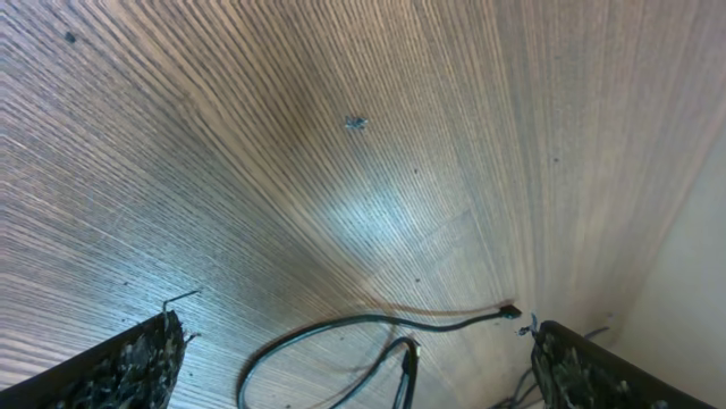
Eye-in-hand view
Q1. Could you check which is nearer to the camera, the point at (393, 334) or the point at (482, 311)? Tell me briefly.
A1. The point at (393, 334) sits closer.

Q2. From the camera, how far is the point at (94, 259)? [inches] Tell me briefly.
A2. 6.1 in.

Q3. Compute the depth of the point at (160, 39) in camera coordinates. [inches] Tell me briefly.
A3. 4.7 in from the camera.

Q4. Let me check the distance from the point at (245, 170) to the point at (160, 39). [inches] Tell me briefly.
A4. About 2.3 in, straight-line.

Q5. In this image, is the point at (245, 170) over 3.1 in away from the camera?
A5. yep

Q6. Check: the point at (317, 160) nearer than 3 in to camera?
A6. nope

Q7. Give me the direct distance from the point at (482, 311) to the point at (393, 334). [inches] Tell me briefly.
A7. Looks like 4.5 in.

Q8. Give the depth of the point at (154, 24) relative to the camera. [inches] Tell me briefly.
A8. Its depth is about 4.5 in.

